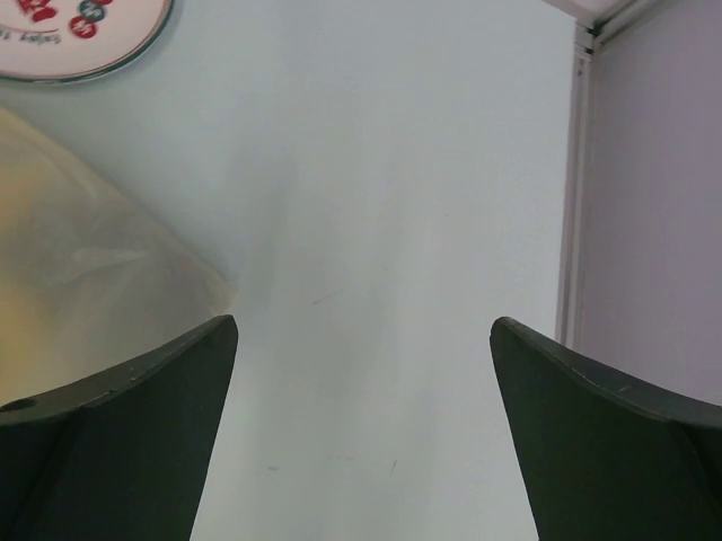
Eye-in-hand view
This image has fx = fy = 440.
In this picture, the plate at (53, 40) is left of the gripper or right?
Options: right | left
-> left
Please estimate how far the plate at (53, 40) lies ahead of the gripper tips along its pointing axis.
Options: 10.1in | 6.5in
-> 10.1in
